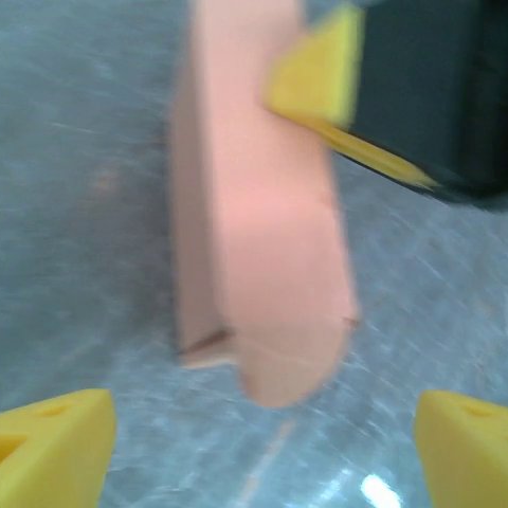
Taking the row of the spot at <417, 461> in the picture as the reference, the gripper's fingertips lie above it.
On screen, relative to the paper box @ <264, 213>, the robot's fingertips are lower.
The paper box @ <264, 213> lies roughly 0.064 m from the fingertips.
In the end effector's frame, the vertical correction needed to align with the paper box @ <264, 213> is 0.025 m up.
